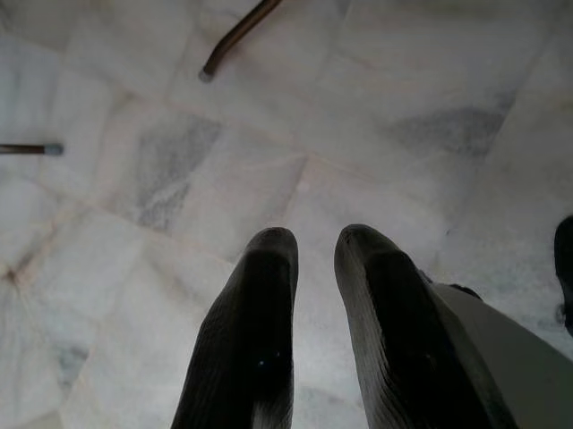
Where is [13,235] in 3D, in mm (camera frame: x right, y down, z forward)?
(-657, 49, 858)

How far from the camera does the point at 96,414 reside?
0.789m

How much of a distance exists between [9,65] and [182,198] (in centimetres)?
58.8

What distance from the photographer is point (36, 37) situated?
870mm

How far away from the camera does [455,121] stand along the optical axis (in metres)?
0.627

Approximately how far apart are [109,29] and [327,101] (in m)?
0.563

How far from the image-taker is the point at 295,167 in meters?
0.684

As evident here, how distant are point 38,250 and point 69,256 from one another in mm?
88

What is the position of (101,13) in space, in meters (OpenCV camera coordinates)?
(-0.442, -0.473, 0.845)

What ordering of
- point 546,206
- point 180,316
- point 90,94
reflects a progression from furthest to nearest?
point 90,94, point 180,316, point 546,206

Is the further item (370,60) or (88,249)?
(88,249)

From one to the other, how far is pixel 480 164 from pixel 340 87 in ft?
0.918

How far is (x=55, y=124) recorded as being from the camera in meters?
0.850

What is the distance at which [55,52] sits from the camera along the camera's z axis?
2.820 ft

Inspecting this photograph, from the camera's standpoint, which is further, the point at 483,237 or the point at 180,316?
the point at 180,316

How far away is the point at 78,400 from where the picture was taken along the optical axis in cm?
80.1

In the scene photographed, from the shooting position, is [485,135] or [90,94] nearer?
[485,135]

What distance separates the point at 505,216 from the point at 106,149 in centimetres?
80.9

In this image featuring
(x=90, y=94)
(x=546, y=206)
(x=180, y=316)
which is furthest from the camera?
(x=90, y=94)

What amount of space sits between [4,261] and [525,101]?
1145 mm

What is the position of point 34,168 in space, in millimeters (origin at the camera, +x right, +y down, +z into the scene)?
(-606, -111, 854)

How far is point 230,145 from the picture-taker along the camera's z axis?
71.7 centimetres

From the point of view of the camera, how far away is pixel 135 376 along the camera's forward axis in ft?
2.506
